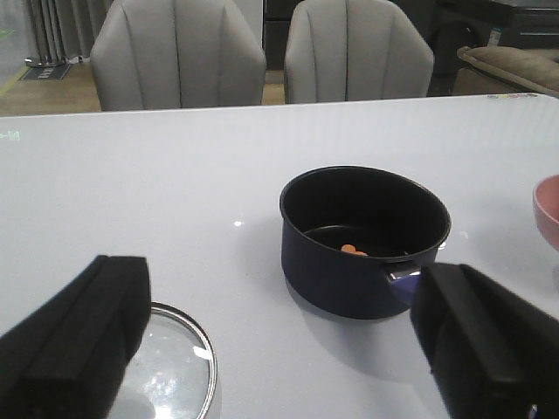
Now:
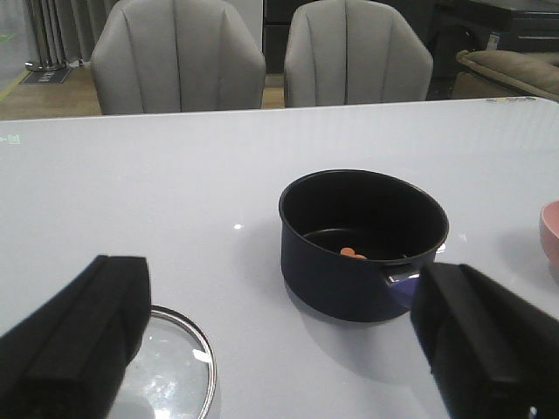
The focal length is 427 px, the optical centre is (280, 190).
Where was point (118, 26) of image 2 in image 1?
[117, 23]
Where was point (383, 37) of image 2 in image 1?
[383, 34]
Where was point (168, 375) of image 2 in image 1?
[168, 372]
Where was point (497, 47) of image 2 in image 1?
[498, 43]
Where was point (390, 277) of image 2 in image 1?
[392, 274]
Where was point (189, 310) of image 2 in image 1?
[189, 307]
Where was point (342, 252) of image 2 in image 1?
[343, 249]
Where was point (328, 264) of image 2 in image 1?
[329, 261]
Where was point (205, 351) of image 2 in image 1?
[206, 348]
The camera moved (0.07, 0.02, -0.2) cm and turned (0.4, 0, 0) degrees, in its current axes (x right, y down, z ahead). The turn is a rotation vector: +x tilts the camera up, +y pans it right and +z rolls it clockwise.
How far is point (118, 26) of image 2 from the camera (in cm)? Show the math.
Same point in image 1: (117, 23)
Lens distortion: small
Without the rotation = (117, 23) rotated by (-0.4, 0, 0) degrees = (117, 26)
Disparity in x = 117 - 118 = -1 px, too small to triangulate
Depth by eye ≈ 115.9 cm
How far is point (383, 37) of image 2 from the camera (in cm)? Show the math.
Same point in image 1: (383, 34)
Lens distortion: small
Without the rotation = (383, 34) rotated by (-0.4, 0, 0) degrees = (383, 37)
Disparity in x = 383 - 383 = 0 px, too small to triangulate
Depth by eye ≈ 135.2 cm
